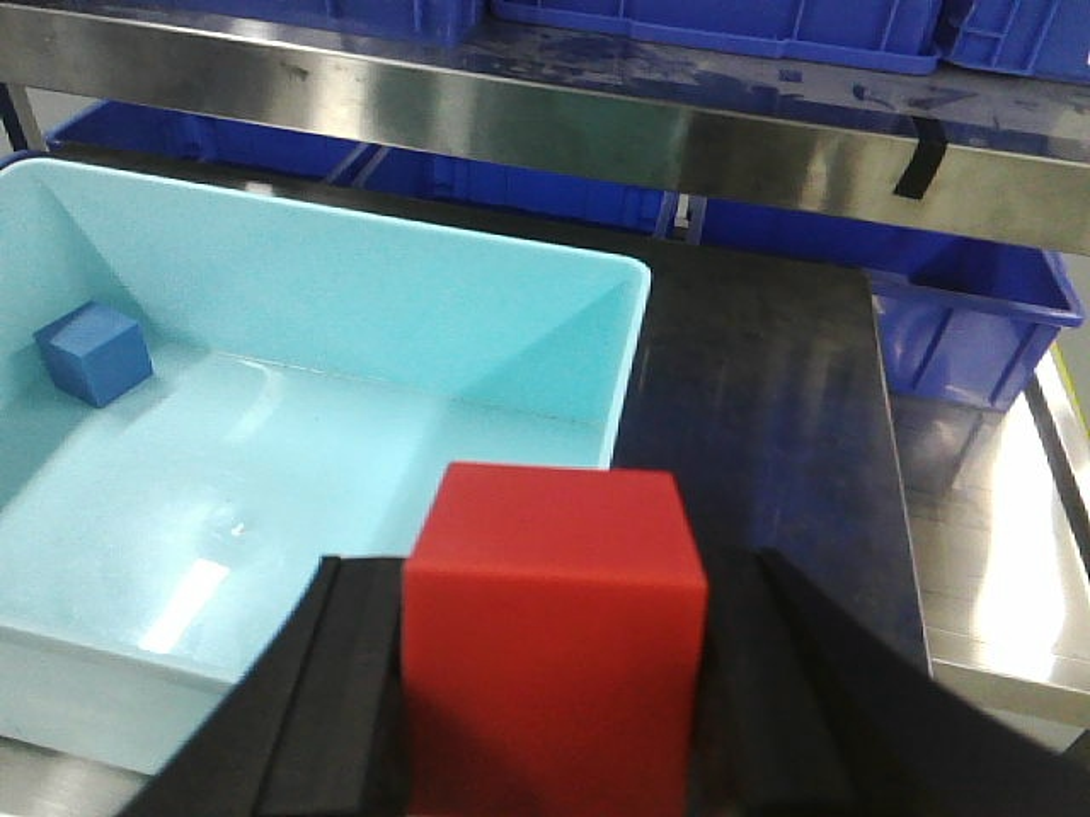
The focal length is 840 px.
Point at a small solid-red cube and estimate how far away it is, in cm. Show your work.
Pixel: (557, 588)
Edge pixels: (404, 637), (700, 649)
Apparent span = sqrt((700 - 404)**2 + (649 - 637)**2) = 296 px
True span ~ 3.2 cm
Distance from the camera = focal length * true span / apparent span = 840 * 3.2 / 296 = 9.1 cm
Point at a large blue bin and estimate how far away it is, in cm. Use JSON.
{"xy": [343, 353], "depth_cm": 45.0}
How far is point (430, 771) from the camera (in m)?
0.096
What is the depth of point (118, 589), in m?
0.350
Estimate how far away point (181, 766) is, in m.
0.071
